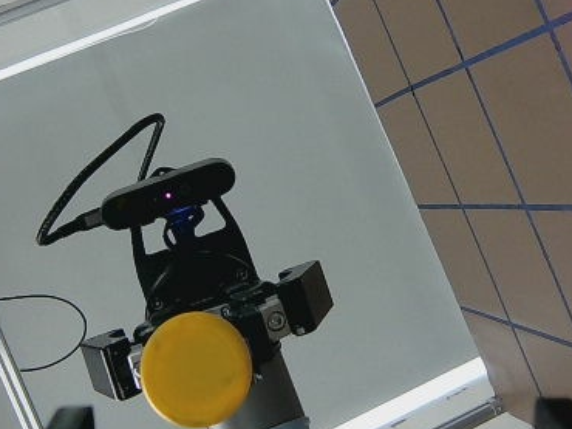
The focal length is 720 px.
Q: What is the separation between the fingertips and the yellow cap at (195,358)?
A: around 9.5 centimeters
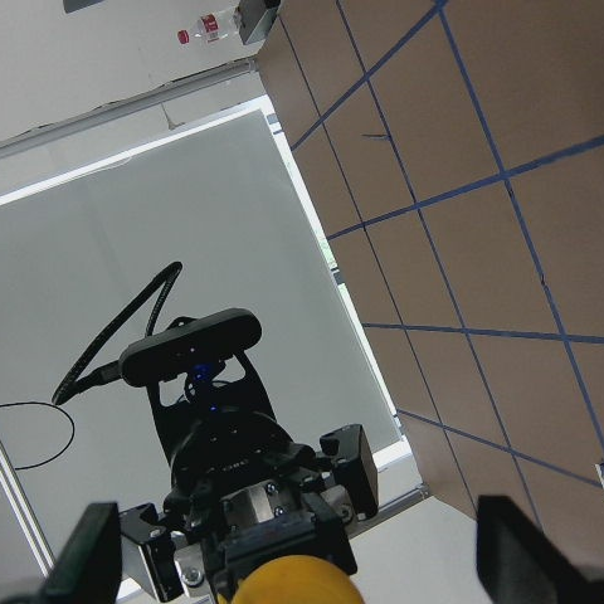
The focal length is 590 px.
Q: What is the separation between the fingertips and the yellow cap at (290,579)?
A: around 1.7 centimeters
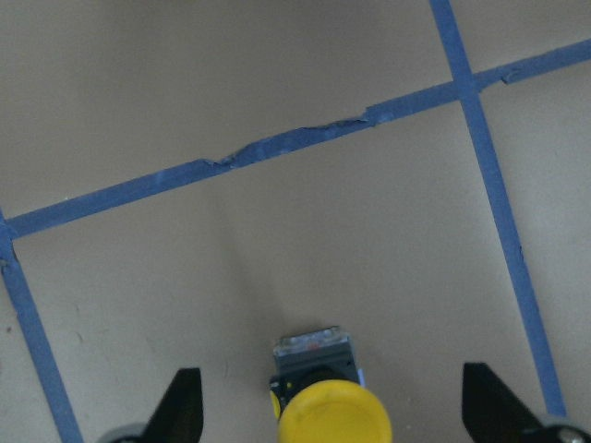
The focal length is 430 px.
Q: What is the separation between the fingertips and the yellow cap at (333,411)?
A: around 1.3 centimeters
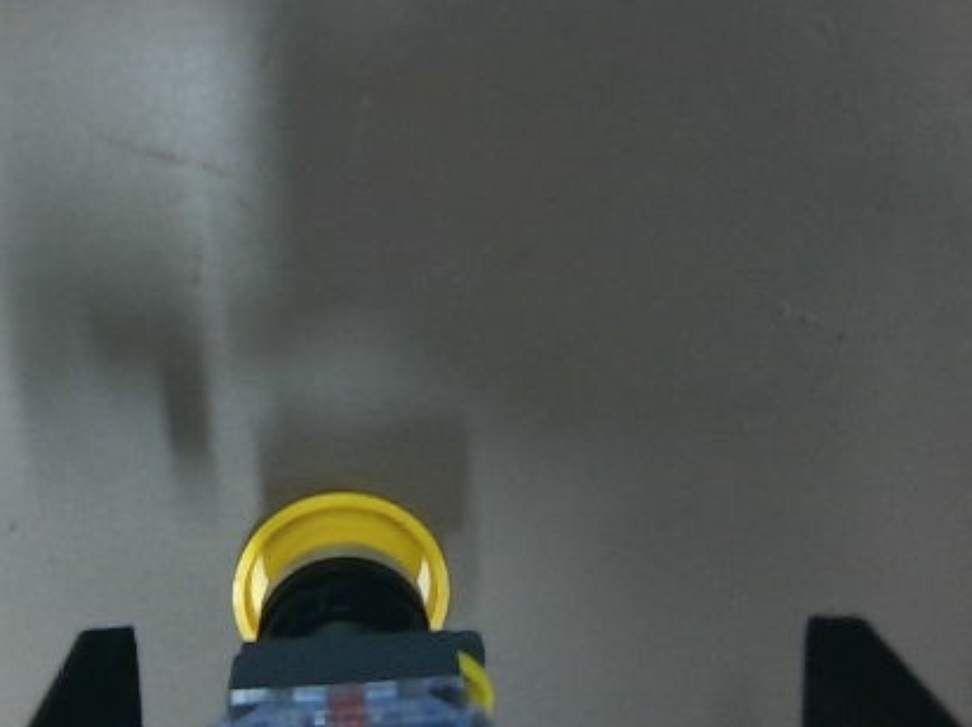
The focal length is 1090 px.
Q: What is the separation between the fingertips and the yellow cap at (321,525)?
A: around 4.3 centimeters
